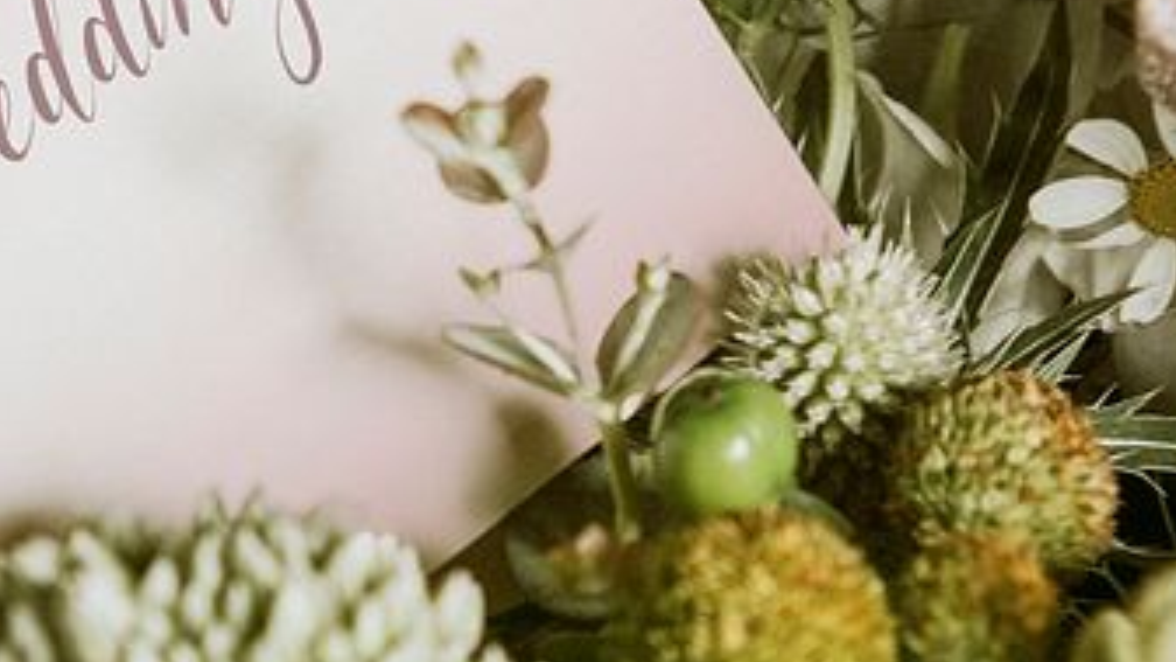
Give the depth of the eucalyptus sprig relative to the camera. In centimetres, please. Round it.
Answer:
It's about 31 centimeters away.
